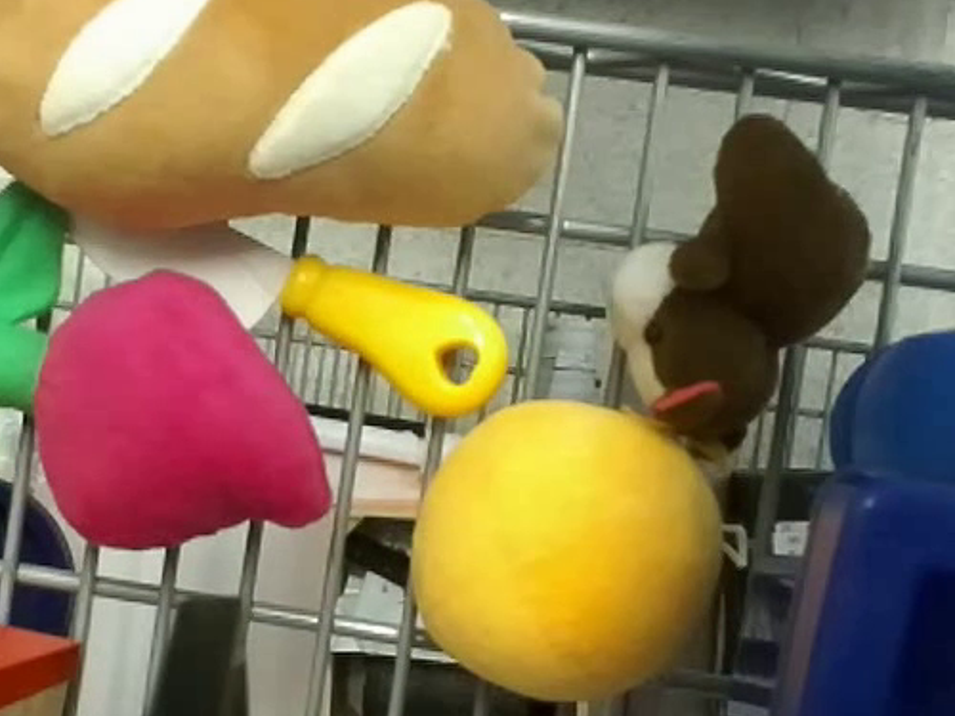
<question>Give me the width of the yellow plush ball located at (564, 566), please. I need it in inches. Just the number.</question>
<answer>2.5</answer>
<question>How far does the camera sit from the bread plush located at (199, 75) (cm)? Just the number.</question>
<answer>28.8</answer>
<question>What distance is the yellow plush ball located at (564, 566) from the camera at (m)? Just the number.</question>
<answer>0.284</answer>
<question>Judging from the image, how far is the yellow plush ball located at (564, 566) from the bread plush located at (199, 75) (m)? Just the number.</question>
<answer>0.125</answer>
